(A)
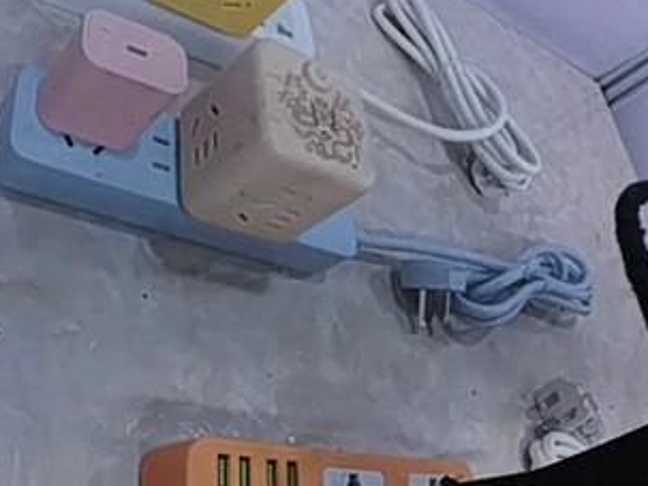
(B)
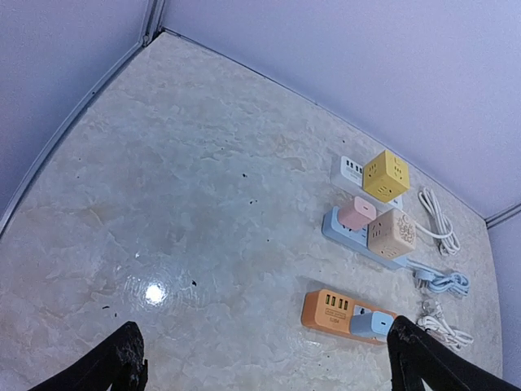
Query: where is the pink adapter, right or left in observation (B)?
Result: right
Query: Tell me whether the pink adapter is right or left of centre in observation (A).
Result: left
